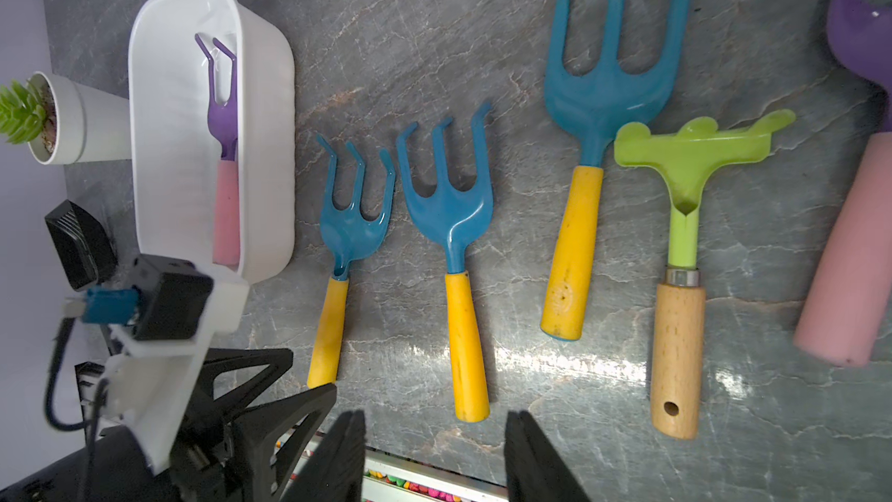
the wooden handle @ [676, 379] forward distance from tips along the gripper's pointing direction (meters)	0.081
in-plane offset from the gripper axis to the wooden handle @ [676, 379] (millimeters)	right: 135; down: 67
